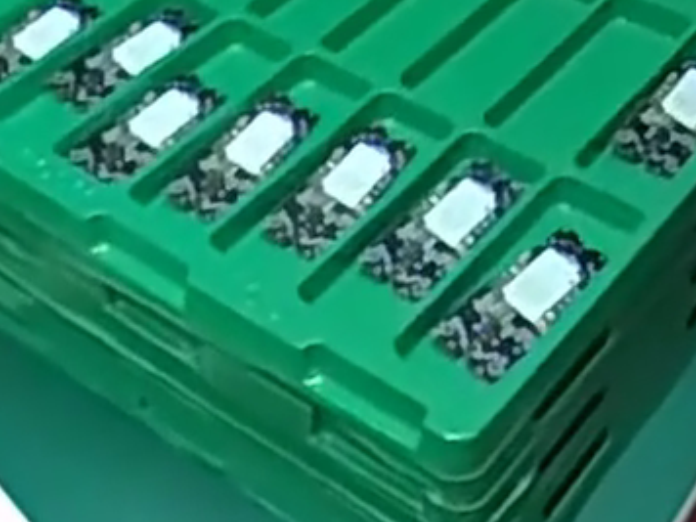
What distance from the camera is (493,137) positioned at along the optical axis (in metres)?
0.54

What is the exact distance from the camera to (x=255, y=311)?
46.6cm

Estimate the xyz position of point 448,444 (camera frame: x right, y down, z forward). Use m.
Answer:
(0.032, 0.058, 0.429)

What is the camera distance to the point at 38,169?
1.686ft

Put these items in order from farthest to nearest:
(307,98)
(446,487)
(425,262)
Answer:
(307,98), (425,262), (446,487)

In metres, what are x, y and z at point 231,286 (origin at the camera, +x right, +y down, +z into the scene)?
(-0.042, 0.009, 0.475)

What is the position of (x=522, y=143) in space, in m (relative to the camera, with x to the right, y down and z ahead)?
(0.069, -0.047, 0.531)

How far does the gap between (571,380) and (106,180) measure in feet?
0.64

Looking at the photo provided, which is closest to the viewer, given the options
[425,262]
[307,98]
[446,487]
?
[446,487]

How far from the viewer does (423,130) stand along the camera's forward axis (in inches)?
21.37

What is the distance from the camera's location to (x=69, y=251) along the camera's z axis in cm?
52.3

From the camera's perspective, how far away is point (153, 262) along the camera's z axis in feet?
1.61

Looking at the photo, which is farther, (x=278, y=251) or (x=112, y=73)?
(x=112, y=73)

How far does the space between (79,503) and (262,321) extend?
0.609 feet

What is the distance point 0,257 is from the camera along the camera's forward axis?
567 millimetres

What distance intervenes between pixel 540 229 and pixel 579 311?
4.7 cm

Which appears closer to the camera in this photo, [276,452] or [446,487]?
[446,487]

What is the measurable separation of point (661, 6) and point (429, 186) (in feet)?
0.50

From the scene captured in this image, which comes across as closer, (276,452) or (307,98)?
(276,452)

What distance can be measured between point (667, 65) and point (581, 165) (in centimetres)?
7.5

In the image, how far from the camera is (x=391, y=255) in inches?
19.50

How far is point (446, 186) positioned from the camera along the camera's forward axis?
20.55 inches

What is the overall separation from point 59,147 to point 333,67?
11.9 cm
